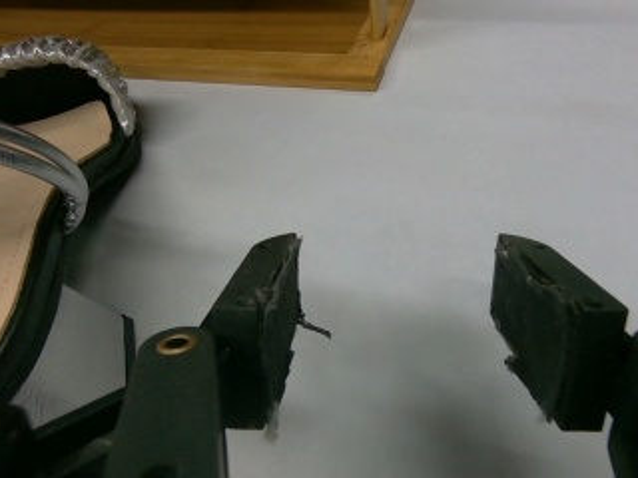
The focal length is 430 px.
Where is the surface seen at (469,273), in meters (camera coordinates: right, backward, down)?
(0.052, -0.145, 0.012)

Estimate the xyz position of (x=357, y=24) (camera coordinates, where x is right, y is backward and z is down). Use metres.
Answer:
(0.024, -0.265, -0.132)

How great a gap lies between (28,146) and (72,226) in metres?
0.026

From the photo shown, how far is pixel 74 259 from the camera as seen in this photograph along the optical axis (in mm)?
182

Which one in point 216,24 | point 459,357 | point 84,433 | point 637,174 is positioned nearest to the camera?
point 84,433

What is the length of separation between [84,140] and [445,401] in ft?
0.616

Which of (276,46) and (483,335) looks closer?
(483,335)

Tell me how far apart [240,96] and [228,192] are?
0.075 meters

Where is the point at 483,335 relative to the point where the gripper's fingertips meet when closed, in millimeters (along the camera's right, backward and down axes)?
(32, -19, 24)

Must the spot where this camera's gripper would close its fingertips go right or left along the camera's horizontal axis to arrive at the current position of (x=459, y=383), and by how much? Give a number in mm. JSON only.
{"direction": "right", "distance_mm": 22}

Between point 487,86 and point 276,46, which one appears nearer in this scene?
point 487,86

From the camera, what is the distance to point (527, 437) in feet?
0.363

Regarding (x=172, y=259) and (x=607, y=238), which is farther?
(x=172, y=259)

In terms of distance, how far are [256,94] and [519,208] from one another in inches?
5.98

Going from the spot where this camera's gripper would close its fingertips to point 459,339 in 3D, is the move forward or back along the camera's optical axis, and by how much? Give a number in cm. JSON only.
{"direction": "forward", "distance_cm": 2.0}

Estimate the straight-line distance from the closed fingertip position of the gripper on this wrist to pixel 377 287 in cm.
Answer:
3.9

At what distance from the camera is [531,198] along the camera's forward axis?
161 millimetres

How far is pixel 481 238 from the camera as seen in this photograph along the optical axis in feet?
0.505

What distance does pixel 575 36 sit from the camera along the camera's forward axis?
229mm

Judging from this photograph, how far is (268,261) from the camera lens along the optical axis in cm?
8.9

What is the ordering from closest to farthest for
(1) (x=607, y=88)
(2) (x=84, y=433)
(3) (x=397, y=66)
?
(2) (x=84, y=433)
(1) (x=607, y=88)
(3) (x=397, y=66)

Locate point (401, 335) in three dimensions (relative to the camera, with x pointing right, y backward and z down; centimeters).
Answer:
(2.6, -13.6, 3.1)

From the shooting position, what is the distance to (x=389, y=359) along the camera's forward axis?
13.2 centimetres

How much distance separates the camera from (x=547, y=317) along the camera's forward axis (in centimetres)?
7.2

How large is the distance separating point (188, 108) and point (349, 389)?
18.0 cm

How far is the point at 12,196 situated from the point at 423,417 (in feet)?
0.481

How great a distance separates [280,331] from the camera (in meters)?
0.083
